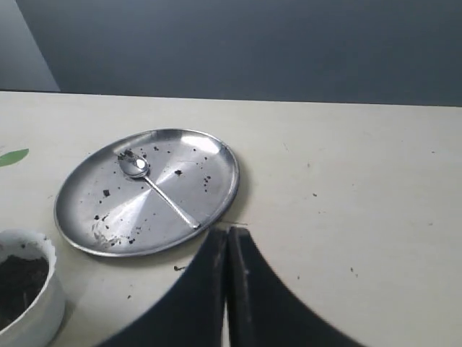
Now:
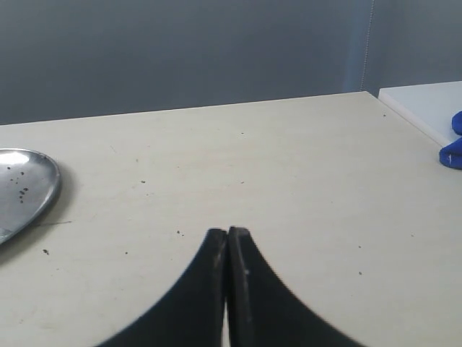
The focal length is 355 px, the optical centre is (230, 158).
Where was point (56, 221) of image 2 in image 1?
[235, 221]
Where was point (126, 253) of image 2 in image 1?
[298, 277]
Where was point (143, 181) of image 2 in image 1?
[314, 194]
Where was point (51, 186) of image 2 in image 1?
[231, 181]
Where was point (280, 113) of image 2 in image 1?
out of view
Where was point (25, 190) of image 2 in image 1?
[208, 178]
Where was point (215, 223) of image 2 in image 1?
[392, 270]
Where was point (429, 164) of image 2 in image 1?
out of view
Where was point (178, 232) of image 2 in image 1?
[350, 269]
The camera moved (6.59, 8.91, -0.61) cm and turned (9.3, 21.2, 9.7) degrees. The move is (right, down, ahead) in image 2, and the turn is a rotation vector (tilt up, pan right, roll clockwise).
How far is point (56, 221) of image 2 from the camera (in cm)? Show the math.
Same point in image 1: (235, 221)
Lens distortion: small
With the camera's turn undone = (235, 221) rotated by (-9.3, -21.2, -9.7) degrees = (113, 299)
Shift in y = 299 - 221 = 78 px
Pixels from centre = 299 - 158 = 141 px
Depth = (focal length × move down - pixels from centre × move ahead) / shift = (355 × 8.91 - 141 × (-0.61)) / 78 = (3163.05 - (-86.01)) / 78 = 3249.06 / 78 = 41.7 cm
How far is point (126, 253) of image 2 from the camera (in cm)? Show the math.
Same point in image 1: (298, 277)
Lens distortion: small
With the camera's turn undone = (298, 277) rotated by (-9.3, -21.2, -9.7) degrees = (191, 341)
Shift in y = 341 - 253 = 88 px
Pixels from centre = 341 - 158 = 183 px
Depth = (focal length × move down - pixels from centre × move ahead) / shift = (355 × 8.91 - 183 × (-0.61)) / 88 = (3163.05 - (-111.63)) / 88 = 3274.68 / 88 = 37.2 cm
